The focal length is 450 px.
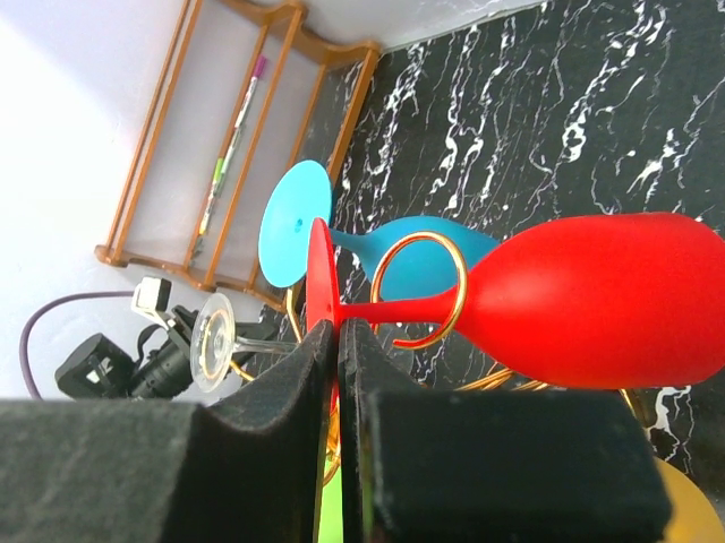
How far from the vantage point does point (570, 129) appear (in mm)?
473

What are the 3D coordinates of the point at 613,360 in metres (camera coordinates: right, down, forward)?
(0.099, 0.034, 0.176)

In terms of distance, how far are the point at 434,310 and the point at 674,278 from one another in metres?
0.093

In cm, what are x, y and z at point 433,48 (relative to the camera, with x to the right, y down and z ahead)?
(10.5, -34.4, 66.7)

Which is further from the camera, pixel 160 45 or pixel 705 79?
pixel 160 45

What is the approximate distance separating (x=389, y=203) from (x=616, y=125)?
1.045 ft

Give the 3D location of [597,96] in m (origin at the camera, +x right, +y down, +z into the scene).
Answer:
(0.243, -0.186, 0.458)

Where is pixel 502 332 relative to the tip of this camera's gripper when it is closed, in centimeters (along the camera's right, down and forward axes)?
(6.5, 0.6, 3.2)

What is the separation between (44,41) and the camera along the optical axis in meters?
0.648

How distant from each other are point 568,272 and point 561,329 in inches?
0.90

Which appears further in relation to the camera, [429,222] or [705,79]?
[705,79]

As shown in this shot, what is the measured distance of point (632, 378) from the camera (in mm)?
183

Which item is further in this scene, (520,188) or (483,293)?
(520,188)

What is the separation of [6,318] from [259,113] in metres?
0.525

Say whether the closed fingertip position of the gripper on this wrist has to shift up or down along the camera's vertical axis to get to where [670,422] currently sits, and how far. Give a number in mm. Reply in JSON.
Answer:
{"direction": "down", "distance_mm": 102}

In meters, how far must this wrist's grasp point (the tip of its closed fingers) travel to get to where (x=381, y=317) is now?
0.025

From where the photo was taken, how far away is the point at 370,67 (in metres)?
0.763

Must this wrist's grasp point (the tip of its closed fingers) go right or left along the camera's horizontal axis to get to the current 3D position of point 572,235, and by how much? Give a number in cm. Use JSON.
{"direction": "right", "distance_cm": 9.5}

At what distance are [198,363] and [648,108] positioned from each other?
0.459 metres

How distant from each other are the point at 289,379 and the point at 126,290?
2.637ft

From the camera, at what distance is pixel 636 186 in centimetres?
41.2

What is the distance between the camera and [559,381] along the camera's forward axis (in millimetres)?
189

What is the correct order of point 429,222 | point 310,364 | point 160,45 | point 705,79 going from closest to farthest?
point 310,364
point 429,222
point 705,79
point 160,45

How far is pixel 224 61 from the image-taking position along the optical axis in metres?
0.800

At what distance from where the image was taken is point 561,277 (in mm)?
174

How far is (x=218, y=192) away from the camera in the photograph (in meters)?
0.792

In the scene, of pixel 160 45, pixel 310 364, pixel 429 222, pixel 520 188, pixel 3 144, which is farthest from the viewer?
pixel 160 45
